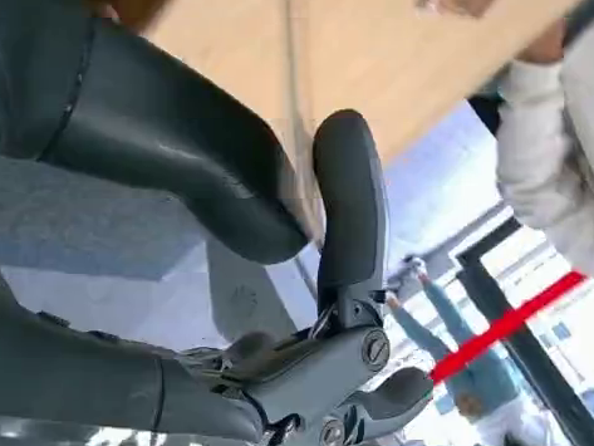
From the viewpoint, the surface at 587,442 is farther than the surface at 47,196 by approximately 1.8 meters.
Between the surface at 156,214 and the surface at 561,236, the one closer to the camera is the surface at 561,236.
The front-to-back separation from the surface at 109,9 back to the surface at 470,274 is 4.0 meters.
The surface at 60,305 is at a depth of 2.1 meters.
